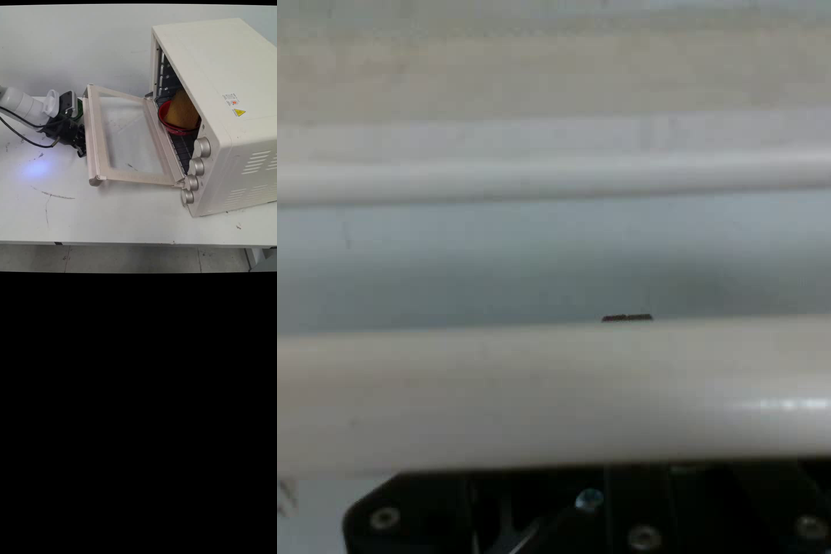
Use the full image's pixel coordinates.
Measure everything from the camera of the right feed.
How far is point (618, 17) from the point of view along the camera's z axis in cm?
25.3

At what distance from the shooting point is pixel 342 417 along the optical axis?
0.094 metres

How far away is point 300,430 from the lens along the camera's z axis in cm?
9.3

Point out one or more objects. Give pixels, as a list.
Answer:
- handle bar [521, 399]

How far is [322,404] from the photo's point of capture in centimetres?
9.4

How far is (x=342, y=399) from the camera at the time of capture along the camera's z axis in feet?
0.310
